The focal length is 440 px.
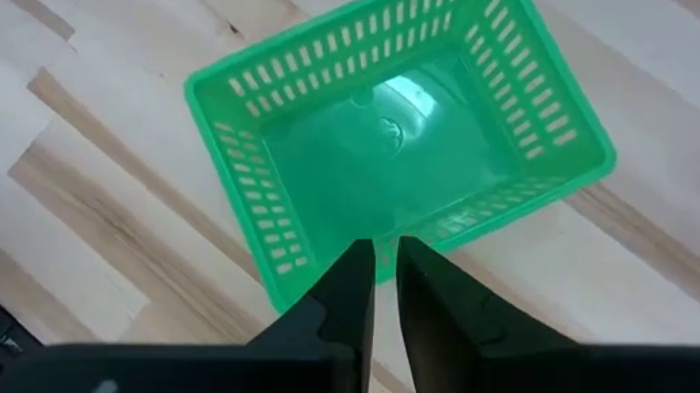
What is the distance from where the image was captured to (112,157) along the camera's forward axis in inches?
9.35

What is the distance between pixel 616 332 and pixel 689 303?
4.1cm

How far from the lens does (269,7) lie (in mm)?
246

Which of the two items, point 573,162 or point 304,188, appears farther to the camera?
point 304,188

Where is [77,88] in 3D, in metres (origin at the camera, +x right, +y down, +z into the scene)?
(-0.153, -0.061, 0.241)

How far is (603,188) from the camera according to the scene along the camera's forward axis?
0.23 meters

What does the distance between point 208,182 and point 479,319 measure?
0.20m

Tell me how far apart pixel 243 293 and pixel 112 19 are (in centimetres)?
17.2

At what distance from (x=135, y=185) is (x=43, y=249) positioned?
5.9cm

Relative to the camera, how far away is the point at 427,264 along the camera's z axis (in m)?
0.09

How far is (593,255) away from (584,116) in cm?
8.7

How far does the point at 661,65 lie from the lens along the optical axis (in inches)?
9.54

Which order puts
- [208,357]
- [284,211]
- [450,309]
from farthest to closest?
[284,211], [450,309], [208,357]

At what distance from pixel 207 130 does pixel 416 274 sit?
12.2 cm

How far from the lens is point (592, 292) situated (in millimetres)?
229

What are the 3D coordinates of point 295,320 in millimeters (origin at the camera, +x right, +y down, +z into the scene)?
(-8, 18, 66)

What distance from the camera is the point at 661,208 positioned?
0.768 feet

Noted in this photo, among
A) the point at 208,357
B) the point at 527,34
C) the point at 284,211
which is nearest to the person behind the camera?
the point at 208,357

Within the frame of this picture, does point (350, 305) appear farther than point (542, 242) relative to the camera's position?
No

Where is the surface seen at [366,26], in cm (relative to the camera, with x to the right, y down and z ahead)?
(0.8, -7.7, 19.8)

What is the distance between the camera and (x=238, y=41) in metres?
0.24

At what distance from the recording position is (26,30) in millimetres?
245

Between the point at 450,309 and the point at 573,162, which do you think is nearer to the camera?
the point at 450,309
